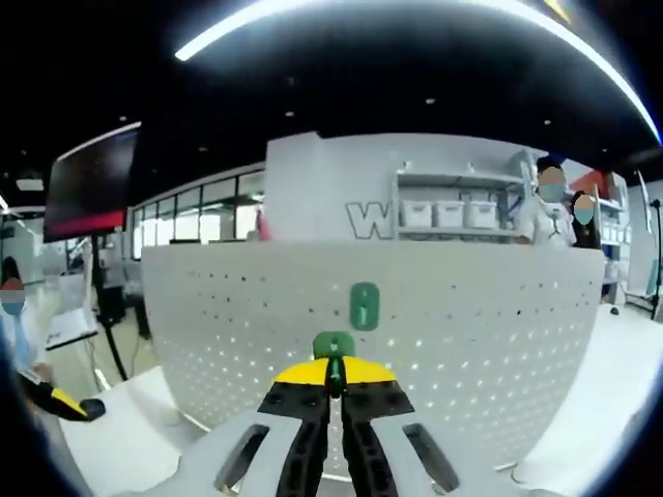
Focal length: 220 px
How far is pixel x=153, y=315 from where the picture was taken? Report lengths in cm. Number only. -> 28.4
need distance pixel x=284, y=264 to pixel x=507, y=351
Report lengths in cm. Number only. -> 24.4
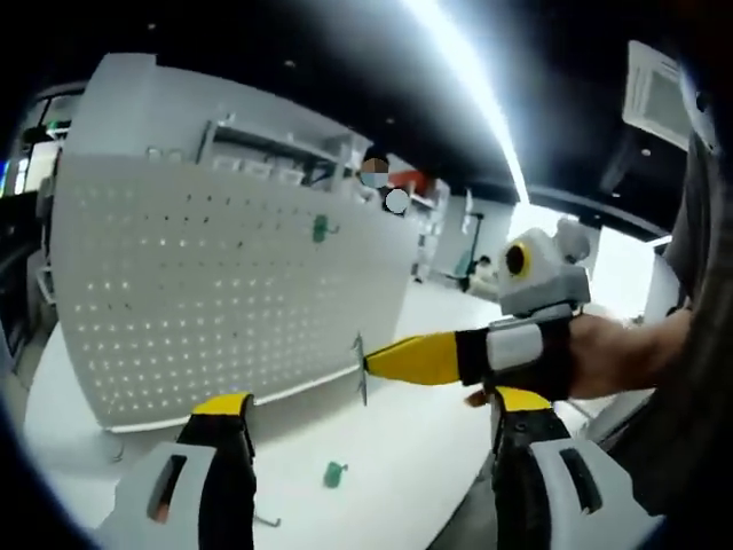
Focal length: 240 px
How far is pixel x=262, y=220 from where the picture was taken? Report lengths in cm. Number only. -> 29.4
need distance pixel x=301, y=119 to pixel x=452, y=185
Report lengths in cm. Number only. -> 367.9
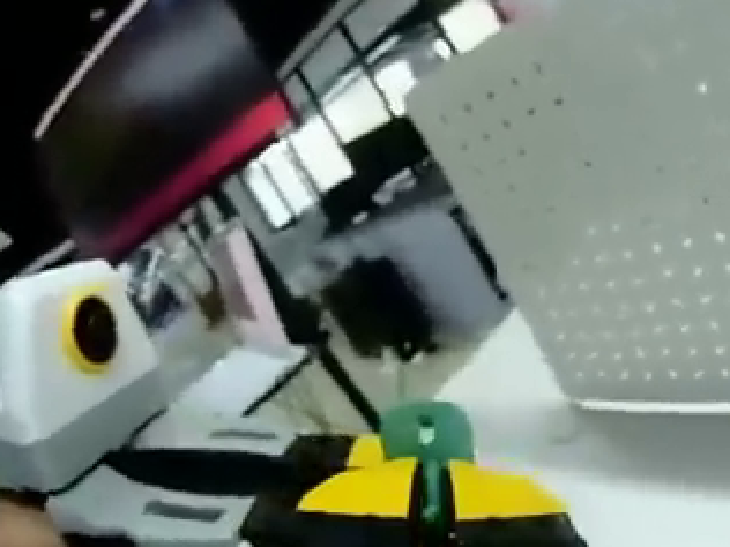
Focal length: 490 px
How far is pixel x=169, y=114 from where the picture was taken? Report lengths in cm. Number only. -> 70.2
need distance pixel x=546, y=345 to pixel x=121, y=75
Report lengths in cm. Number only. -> 75.4
